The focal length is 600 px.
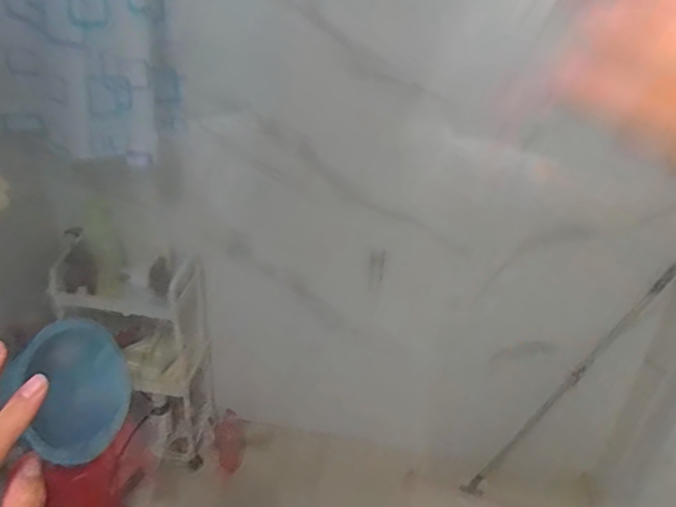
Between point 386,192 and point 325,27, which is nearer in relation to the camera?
point 325,27

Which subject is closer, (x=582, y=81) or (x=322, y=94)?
(x=582, y=81)

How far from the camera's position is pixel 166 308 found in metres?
1.515

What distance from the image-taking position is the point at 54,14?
1.256m

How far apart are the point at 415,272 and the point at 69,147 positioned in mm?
962

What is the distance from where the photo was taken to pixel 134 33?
4.055 ft

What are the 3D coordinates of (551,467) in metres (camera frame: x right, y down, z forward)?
(0.657, 0.657, 1.829)

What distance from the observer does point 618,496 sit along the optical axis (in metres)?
1.765

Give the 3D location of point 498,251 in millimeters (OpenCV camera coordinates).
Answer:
(453, -7, 1675)

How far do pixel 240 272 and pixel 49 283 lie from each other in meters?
0.493

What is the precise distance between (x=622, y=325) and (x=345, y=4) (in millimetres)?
1115

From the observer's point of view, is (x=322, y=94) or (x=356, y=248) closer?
(x=322, y=94)

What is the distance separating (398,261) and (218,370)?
633 millimetres

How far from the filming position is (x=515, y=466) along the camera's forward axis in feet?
6.041

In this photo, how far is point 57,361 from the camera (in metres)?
1.466

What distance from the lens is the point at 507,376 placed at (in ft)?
5.780

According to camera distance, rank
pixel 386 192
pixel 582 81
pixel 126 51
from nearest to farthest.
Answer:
pixel 582 81
pixel 126 51
pixel 386 192

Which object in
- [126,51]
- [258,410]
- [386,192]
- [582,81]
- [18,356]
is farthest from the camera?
[258,410]

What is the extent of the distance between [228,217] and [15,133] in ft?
1.799

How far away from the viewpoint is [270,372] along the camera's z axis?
184.5 cm

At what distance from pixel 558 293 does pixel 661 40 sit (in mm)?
1538

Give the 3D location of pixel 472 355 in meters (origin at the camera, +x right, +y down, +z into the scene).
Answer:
(0.405, 0.307, 1.789)

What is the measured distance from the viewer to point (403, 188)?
164.7 centimetres
